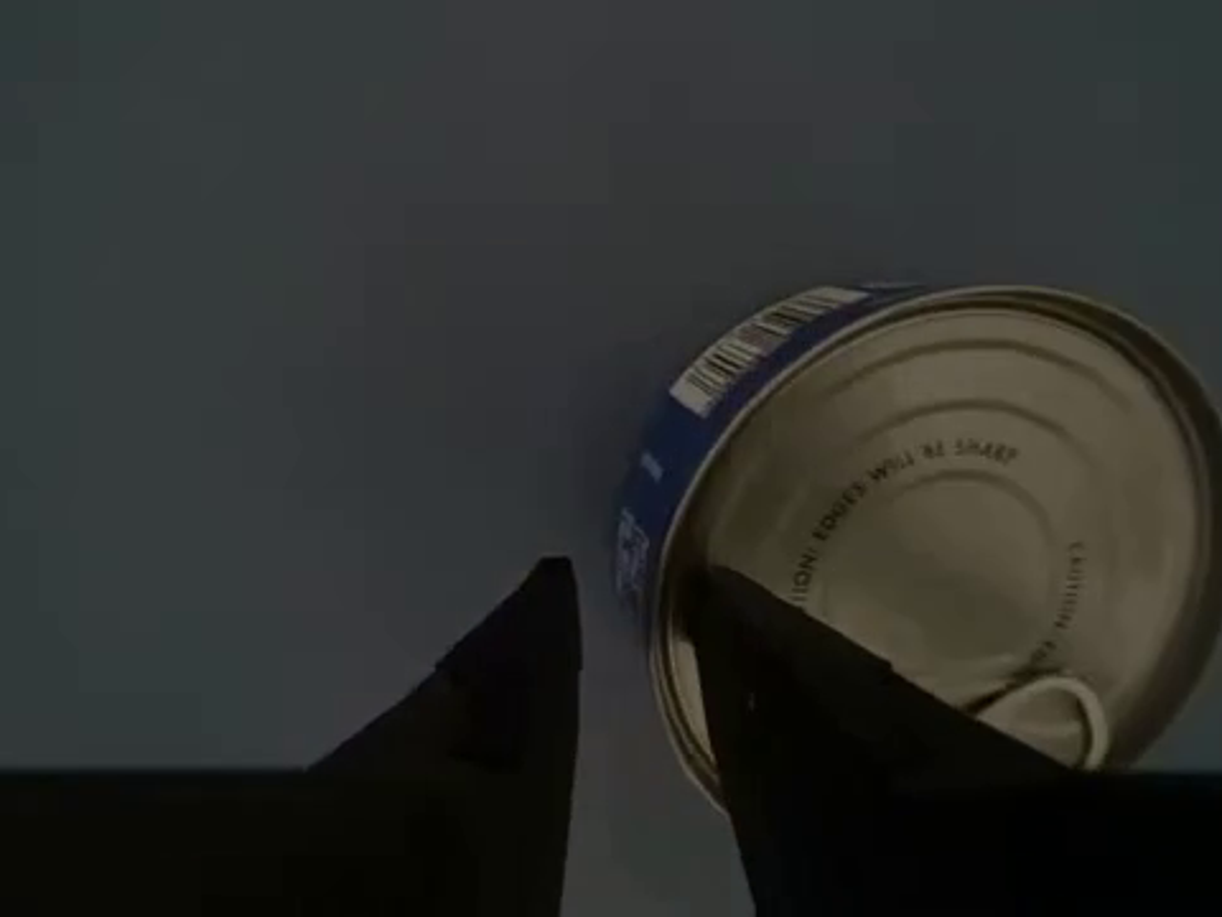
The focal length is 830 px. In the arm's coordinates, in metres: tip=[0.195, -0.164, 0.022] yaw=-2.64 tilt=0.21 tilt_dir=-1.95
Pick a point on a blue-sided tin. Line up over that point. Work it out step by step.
Blue-sided tin: at (938, 551)
Spot straight below the gripper: (649, 609)
Gap right in the picture ≈ 0.038 m
Gap up in the picture ≈ 0.007 m
Picture right, in the arm's axes = (cos(yaw), sin(yaw)) = (cos(-2.64), sin(-2.64)) = (-0.877, -0.481)
Picture up, in the arm's axes = (-sin(yaw), cos(yaw)) = (0.481, -0.877)
Move = gap right × picture right + gap up × picture up = 0.038 × (-0.877, -0.481) + 0.007 × (0.481, -0.877) = (-0.030, -0.024) m
Goal = tip + move = (0.195, -0.164) + (-0.030, -0.024) = (0.165, -0.188) m
Length of the move = √((-0.030)² + (-0.024)²) = 0.038 m
Lined up to begin with (within 0.02 m)? 0.038 ≥ 0.02, so no
